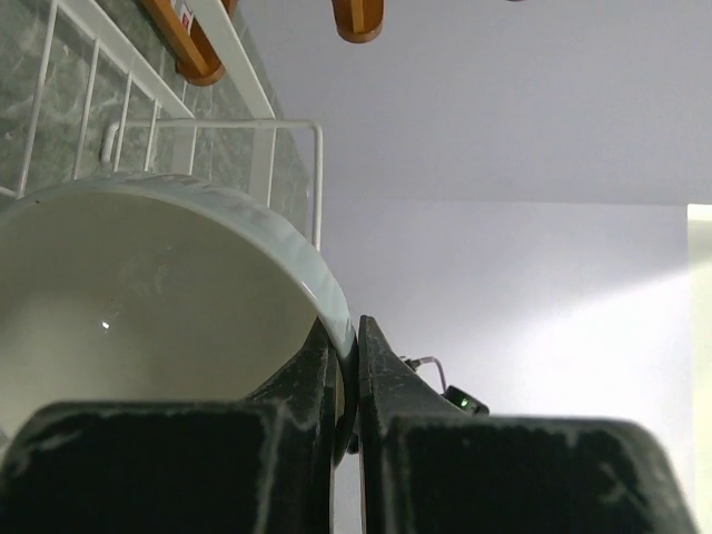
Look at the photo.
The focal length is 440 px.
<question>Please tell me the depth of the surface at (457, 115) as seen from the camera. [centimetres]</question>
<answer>About 70.8cm.</answer>
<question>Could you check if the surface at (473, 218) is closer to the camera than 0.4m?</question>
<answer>Nope.</answer>
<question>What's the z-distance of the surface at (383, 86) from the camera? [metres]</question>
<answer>About 0.654m.</answer>
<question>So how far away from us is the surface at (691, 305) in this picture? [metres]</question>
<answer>About 0.955m.</answer>
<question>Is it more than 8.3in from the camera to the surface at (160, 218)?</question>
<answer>Nope.</answer>
